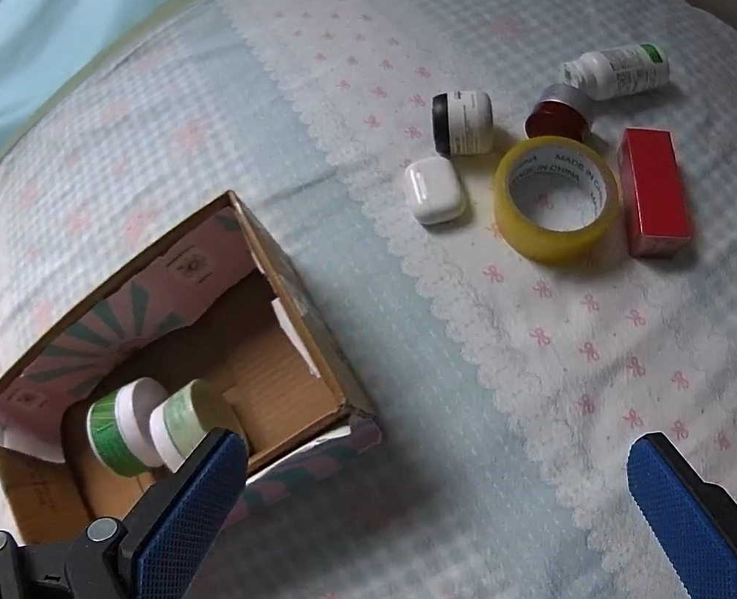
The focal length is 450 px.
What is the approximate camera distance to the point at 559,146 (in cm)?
31.6

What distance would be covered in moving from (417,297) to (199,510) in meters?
0.271

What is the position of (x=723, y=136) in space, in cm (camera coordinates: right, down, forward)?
(33.2, -16.2, 31.6)

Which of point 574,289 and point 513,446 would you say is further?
point 574,289

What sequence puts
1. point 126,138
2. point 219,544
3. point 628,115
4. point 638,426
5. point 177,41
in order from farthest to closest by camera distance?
point 177,41 > point 126,138 > point 628,115 > point 219,544 > point 638,426

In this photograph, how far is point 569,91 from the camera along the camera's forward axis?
31.7 cm

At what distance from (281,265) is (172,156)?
242mm

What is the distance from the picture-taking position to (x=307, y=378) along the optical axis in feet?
1.111

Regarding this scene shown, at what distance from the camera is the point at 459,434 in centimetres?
30.4

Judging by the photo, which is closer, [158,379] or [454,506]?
[454,506]

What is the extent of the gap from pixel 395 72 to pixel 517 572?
1.461 feet

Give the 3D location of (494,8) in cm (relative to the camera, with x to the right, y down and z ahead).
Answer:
(12.6, -32.5, 41.6)

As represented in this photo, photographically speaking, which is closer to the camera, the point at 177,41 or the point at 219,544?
the point at 219,544

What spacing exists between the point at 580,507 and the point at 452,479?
0.093 metres

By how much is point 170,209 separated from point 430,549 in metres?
0.377

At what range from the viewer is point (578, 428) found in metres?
0.284

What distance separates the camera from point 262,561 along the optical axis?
0.302 metres

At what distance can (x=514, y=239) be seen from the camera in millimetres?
325

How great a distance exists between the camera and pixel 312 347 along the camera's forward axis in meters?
0.251

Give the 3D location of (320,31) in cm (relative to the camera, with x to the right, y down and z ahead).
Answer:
(-6.5, -30.3, 45.3)

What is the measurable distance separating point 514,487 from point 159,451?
0.247 metres

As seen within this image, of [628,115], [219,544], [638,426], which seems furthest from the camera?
[628,115]

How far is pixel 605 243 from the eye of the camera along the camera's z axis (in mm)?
321
